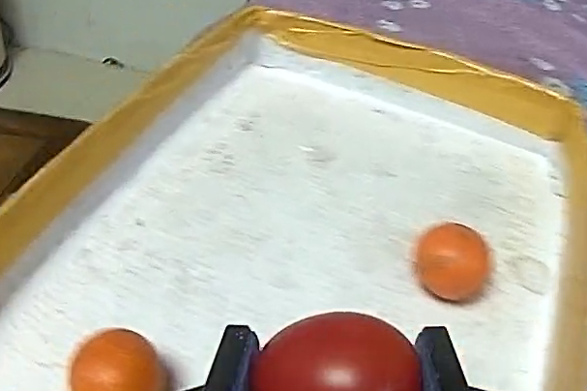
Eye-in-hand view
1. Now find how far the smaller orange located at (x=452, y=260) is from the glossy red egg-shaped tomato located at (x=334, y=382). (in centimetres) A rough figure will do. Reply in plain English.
About 15 cm, straight-line.
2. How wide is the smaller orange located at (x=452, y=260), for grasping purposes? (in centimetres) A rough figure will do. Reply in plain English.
It measures about 3 cm.
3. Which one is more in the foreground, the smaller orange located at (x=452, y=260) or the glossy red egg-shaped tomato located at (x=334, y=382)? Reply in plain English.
The glossy red egg-shaped tomato is closer to the camera.
